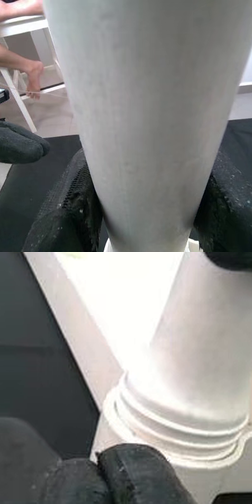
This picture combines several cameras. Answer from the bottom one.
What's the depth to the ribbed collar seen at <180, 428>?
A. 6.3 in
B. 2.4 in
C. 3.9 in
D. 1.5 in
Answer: A
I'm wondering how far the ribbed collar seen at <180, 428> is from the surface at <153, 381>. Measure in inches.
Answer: 0.7 in
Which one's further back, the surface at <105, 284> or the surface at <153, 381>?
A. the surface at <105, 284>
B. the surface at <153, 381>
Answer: A
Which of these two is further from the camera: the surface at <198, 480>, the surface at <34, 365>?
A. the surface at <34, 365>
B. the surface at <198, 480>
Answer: A
